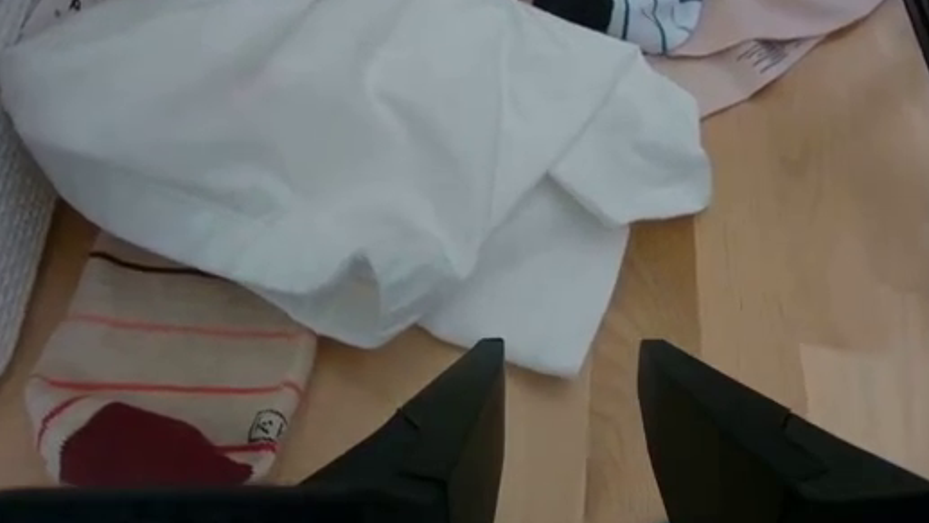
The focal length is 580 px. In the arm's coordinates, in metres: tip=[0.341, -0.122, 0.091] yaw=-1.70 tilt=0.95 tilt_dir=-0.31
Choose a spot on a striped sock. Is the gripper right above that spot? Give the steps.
Striped sock: at (168, 381)
Spot straight below the gripper: (487, 479)
Gap right in the picture: about -0.098 m
Gap up in the picture: about 0.022 m
Picture right, in the arm's axes = (cos(yaw), sin(yaw)) = (cos(-1.70), sin(-1.70)) = (-0.129, -0.992)
Picture up, in the arm's axes = (-sin(yaw), cos(yaw)) = (0.992, -0.129)
Move = gap right * picture right + gap up * picture up = -0.098 * (-0.129, -0.992) + 0.022 * (0.992, -0.129) = (0.034, 0.094) m
Target = tip + move = (0.341, -0.122) + (0.034, 0.094) = (0.375, -0.028) m
Distance to move = sqrt(0.034^2 + 0.094^2) = 0.100 m
Lined up (within 0.02 m)? 0.100 >= 0.02, so no
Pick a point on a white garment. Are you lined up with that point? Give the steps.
White garment: at (367, 139)
Spot straight below the gripper: (487, 479)
Gap right in the picture: about -0.050 m
Gap up in the picture: about 0.086 m
Picture right, in the arm's axes = (cos(yaw), sin(yaw)) = (cos(-1.70), sin(-1.70)) = (-0.129, -0.992)
Picture up, in the arm's axes = (-sin(yaw), cos(yaw)) = (0.992, -0.129)
Move = gap right * picture right + gap up * picture up = -0.050 * (-0.129, -0.992) + 0.086 * (0.992, -0.129) = (0.092, 0.039) m
Target = tip + move = (0.341, -0.122) + (0.092, 0.039) = (0.433, -0.083) m
Distance to move = sqrt(0.092^2 + 0.039^2) = 0.100 m
Lined up (within 0.02 m)? 0.100 >= 0.02, so no
